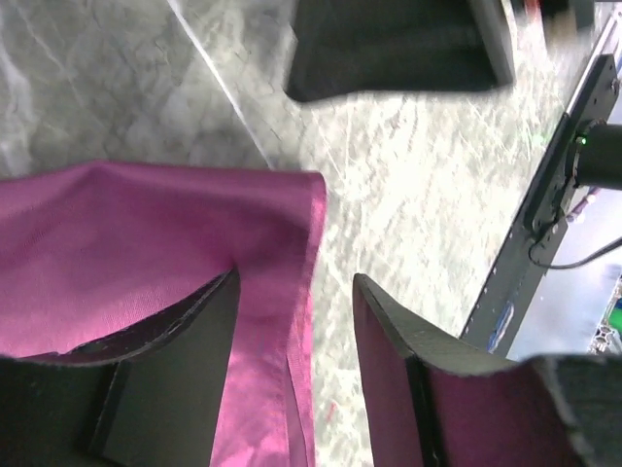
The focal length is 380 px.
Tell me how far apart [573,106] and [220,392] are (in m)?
0.43

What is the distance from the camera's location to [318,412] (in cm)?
25.1

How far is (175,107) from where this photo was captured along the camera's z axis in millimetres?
149

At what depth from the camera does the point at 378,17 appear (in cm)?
10.6

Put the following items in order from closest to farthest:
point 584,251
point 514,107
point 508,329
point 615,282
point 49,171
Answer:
point 49,171
point 514,107
point 508,329
point 584,251
point 615,282

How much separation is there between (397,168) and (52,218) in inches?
7.25

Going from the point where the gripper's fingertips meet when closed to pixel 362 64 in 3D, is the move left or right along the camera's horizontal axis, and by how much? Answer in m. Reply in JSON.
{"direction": "right", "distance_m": 0.023}

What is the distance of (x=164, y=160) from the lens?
15.1 centimetres

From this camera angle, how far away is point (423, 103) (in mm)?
238

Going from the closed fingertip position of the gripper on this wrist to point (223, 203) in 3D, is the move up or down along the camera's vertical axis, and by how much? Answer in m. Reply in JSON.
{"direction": "up", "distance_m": 0.031}

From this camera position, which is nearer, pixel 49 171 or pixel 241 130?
pixel 49 171

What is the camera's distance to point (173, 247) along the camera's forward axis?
0.16m

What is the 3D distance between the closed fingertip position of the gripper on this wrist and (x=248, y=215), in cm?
3.5

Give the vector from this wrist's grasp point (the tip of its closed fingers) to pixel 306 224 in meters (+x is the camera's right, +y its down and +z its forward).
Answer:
(0.005, -0.023, 0.023)

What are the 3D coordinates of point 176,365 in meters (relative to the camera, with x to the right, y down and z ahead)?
(-0.029, 0.028, 0.083)

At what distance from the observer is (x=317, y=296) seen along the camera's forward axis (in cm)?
22.3

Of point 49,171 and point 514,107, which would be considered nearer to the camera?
point 49,171

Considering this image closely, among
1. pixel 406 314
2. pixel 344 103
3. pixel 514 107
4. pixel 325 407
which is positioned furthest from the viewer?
pixel 514 107

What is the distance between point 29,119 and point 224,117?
69mm

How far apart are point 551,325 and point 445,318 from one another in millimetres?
281

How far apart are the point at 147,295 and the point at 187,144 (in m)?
0.07

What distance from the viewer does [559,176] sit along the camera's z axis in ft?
1.23

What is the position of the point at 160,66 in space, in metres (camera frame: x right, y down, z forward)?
(-0.056, -0.063, 0.142)

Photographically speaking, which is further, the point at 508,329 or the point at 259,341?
the point at 508,329

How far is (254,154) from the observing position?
6.87 inches

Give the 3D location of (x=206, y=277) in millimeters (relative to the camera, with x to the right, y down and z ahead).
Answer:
(-47, 19, 172)

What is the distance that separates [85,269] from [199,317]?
7.2 cm
